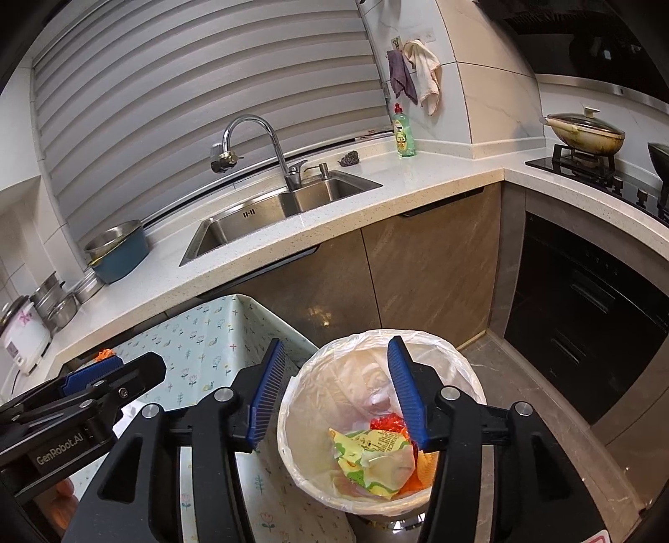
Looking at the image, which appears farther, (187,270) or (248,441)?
(187,270)

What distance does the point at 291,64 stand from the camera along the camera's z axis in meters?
0.786

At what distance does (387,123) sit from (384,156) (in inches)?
8.49

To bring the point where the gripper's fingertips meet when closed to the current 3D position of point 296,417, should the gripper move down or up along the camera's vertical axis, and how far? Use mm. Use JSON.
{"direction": "down", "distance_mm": 142}

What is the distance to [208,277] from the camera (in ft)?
1.642

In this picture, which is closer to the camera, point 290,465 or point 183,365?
point 290,465

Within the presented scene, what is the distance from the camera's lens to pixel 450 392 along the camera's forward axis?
76 mm

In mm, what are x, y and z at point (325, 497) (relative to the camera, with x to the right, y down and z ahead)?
(-11, 216, 191)

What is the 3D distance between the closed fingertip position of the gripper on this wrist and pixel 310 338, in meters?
0.578

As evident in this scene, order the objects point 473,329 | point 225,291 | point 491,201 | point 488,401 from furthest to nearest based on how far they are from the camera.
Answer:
point 473,329 > point 488,401 > point 491,201 > point 225,291

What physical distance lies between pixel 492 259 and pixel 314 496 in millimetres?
890

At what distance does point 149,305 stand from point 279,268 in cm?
32.0

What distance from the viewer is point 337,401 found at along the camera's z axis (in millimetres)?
391

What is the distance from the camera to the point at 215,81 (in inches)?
28.43

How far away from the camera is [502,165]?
628 millimetres

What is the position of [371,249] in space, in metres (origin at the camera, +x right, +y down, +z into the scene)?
(0.084, -0.074, 0.616)

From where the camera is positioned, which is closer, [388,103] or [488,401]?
[488,401]

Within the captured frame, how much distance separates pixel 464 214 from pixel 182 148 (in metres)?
1.063

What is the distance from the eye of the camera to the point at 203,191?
0.942 meters

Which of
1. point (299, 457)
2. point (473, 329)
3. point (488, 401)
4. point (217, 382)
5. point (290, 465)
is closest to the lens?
point (290, 465)

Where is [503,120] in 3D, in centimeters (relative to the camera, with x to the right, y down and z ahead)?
(62.9, -60.1, 68.4)

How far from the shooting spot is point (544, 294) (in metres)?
0.654

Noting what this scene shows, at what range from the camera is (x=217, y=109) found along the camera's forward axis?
79.1cm

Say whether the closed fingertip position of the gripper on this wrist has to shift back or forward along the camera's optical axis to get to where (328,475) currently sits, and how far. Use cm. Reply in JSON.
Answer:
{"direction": "forward", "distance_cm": 13.3}

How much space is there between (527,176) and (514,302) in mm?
487

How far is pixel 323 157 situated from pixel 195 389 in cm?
94.7

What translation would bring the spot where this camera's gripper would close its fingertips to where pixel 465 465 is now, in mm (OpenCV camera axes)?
(33, 12, -81)
